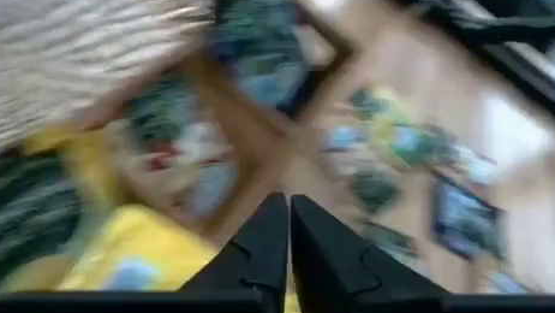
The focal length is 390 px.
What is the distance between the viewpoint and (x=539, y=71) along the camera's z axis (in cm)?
54.8

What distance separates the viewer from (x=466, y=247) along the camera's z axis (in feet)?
0.97

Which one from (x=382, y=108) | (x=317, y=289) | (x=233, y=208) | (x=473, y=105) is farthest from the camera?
(x=473, y=105)

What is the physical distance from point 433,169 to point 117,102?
263 millimetres

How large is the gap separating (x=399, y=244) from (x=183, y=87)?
6.95 inches

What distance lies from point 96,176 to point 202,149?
5.7cm

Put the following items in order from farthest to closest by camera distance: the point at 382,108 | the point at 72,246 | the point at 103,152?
the point at 382,108 > the point at 103,152 > the point at 72,246

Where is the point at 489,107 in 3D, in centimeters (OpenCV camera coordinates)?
(24.4, -5.6, 45.7)

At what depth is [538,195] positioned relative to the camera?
1.303 ft

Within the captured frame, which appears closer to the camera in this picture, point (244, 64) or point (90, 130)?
point (90, 130)

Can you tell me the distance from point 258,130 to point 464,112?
30.4 cm

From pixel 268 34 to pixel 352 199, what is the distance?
0.12 meters

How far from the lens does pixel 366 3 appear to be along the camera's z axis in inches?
17.90

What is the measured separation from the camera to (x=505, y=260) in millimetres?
310

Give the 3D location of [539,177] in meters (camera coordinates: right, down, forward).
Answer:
(0.276, 0.022, 0.420)

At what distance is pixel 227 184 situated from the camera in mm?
192

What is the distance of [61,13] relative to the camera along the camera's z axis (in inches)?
8.88

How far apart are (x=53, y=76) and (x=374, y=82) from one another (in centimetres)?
26.6

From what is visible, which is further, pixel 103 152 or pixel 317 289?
pixel 103 152

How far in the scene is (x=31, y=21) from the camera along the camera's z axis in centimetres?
21.2

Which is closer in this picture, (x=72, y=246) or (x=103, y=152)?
(x=72, y=246)

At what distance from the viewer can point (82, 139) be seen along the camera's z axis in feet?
0.45

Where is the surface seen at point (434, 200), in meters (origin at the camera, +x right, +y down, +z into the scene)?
(0.121, 0.034, 0.307)
